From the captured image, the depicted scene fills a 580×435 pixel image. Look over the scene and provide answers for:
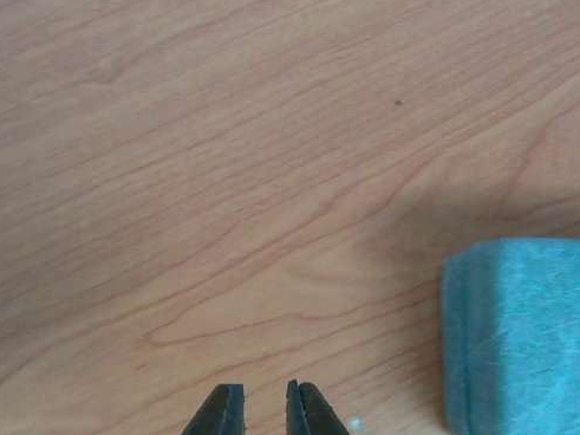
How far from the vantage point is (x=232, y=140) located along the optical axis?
0.168 meters

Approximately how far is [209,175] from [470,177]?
9.9cm

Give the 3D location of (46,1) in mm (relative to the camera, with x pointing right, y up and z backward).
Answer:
(-89, 79, -167)

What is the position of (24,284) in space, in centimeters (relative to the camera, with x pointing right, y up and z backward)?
(-8.7, -2.2, -14.5)

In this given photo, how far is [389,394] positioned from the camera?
159 mm

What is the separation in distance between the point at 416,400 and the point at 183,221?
0.102 m

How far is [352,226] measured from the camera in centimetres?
16.9

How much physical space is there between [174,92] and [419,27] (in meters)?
0.102

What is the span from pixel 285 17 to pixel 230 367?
13.2 centimetres

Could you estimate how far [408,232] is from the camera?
6.79 inches

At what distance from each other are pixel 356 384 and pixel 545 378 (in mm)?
57

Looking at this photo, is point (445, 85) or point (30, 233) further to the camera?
point (445, 85)

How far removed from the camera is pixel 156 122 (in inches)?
6.48

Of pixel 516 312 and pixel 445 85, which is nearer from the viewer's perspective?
pixel 516 312

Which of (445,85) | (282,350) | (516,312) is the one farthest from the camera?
(445,85)

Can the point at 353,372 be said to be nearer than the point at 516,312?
No

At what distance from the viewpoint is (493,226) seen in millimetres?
179

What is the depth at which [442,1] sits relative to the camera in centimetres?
19.7

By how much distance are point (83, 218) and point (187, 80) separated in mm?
62

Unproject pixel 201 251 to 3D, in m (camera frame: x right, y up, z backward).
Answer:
(-0.031, -0.012, -0.158)

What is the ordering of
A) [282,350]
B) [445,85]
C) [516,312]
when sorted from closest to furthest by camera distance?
[516,312]
[282,350]
[445,85]

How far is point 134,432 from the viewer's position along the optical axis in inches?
5.56

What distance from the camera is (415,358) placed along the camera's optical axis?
0.534ft
